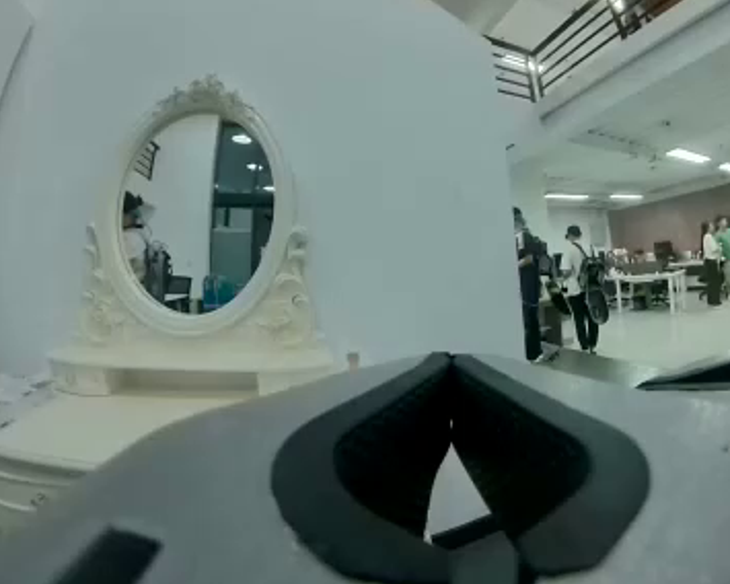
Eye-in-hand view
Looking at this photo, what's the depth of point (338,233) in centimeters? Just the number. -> 94.0
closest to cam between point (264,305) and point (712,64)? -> point (264,305)
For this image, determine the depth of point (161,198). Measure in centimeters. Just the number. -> 86.3
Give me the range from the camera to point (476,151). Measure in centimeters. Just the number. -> 101.2
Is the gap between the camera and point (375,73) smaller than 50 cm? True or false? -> false
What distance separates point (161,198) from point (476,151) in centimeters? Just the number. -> 106.0
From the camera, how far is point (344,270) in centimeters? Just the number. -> 95.1
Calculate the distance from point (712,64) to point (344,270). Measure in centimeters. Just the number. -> 349.5
